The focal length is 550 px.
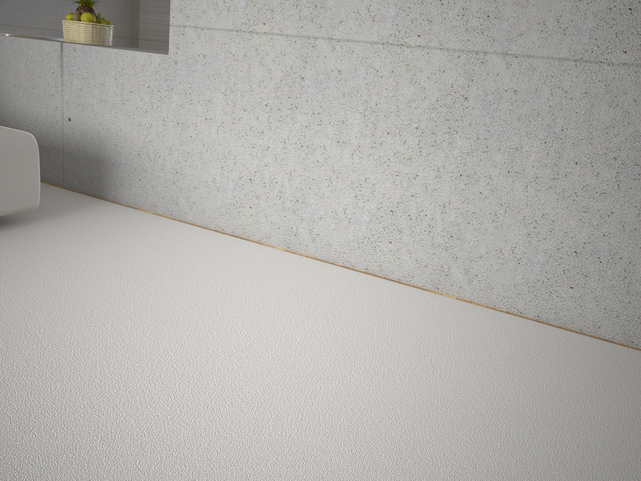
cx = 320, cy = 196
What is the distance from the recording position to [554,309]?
8.39 feet

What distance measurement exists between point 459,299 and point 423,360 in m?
0.69

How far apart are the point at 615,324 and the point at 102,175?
125 inches

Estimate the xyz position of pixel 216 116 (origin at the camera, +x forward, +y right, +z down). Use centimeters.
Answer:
(325, -61, -47)

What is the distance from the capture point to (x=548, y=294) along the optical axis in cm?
256

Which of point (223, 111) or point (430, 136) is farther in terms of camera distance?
point (223, 111)

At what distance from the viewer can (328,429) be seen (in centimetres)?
168

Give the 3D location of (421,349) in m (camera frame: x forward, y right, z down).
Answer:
(2.22, 0.40, 0.61)

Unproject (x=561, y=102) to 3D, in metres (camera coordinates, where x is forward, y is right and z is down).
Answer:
(2.40, 1.04, -0.41)

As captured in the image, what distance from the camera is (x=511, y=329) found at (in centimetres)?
247

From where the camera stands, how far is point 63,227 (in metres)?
3.18

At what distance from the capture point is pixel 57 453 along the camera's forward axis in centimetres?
147

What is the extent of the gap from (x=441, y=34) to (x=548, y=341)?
146cm

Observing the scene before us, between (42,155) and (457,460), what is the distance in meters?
3.59

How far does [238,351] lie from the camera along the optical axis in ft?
6.77

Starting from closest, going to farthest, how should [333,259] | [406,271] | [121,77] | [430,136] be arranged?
1. [430,136]
2. [406,271]
3. [333,259]
4. [121,77]

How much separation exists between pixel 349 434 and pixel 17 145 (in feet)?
7.78

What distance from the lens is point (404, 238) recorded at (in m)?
2.84

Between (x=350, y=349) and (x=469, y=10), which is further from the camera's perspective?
(x=469, y=10)

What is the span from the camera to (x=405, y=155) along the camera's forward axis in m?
2.76

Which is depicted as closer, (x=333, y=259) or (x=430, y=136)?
(x=430, y=136)

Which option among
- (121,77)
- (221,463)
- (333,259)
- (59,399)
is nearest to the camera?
(221,463)

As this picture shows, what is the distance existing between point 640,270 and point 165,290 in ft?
6.82
